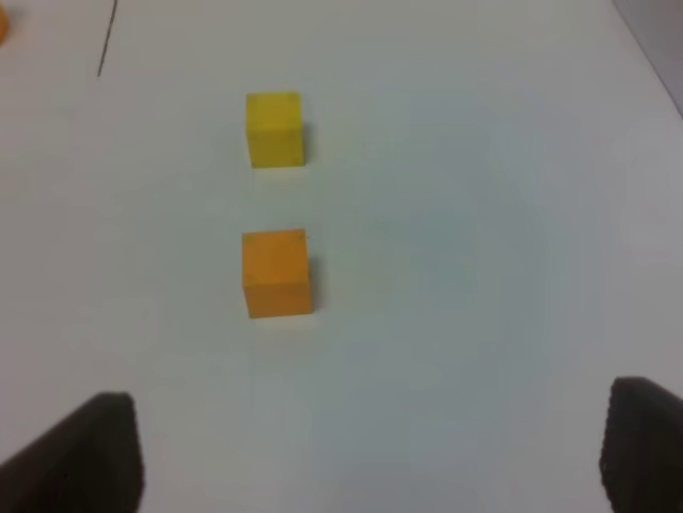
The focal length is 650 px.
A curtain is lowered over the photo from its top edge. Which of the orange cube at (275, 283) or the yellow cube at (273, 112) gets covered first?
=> the yellow cube
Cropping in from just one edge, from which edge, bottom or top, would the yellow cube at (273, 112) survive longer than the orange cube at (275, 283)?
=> bottom
